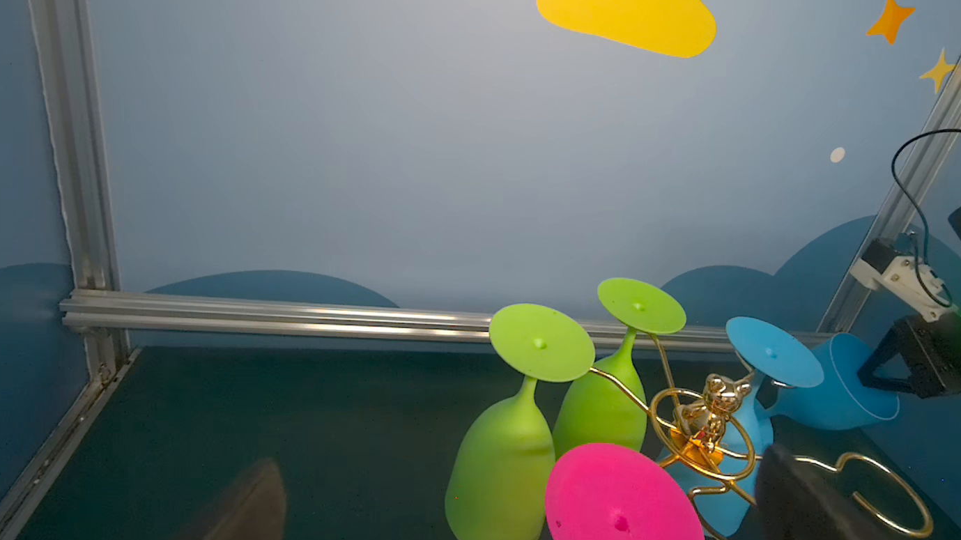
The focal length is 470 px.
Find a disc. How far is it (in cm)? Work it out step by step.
Location: (546, 347)
Opposite edges: (490, 325), (593, 360)
Size in pixels = sqrt((593 - 490)^2 + (360 - 325)^2) = 109 px
Real size ≈ 7.4 cm
Distance from the camera = focal length * real size / size in pixels = 470 * 7.4 / 109 = 31.9 cm
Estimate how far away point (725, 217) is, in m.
0.77
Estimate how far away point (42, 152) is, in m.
0.49
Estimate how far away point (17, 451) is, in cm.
47.3
